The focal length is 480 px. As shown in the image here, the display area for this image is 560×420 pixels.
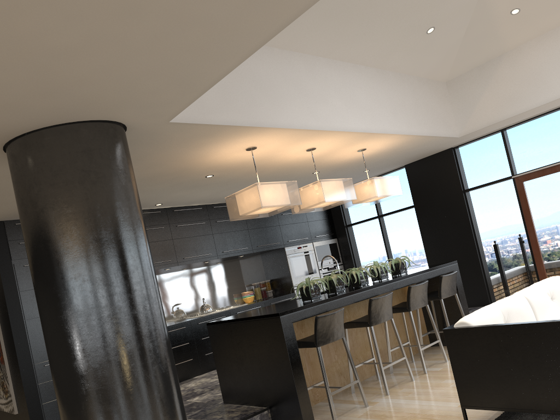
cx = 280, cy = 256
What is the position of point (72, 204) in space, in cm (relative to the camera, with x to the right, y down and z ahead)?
(-143, -36, 333)

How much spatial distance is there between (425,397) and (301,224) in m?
4.95

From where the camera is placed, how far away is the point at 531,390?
3.05 metres

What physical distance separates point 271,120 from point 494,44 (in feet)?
11.5

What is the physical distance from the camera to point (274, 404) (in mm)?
4349

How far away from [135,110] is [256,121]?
50.1 inches

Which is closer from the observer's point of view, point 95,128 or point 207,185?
point 95,128

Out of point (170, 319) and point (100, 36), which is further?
point (170, 319)

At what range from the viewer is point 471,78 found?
21.8 ft

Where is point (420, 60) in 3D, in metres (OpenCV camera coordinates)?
(1.76, -2.46, 6.05)

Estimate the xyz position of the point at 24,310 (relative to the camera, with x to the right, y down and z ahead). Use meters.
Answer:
(-3.00, 0.64, 5.67)

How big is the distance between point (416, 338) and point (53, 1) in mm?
4486

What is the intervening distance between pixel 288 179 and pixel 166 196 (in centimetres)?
182

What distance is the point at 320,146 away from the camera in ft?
18.4

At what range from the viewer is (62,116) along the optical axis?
3.24 meters

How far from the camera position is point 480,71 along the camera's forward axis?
257 inches

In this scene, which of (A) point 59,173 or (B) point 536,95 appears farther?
(B) point 536,95

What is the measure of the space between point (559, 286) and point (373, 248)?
4.66m

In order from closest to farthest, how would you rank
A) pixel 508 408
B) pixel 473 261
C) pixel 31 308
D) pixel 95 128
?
pixel 508 408, pixel 95 128, pixel 31 308, pixel 473 261

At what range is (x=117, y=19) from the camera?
230cm

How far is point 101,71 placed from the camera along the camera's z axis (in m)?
2.76

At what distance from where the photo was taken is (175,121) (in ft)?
12.5

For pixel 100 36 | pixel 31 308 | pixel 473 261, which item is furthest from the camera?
pixel 473 261
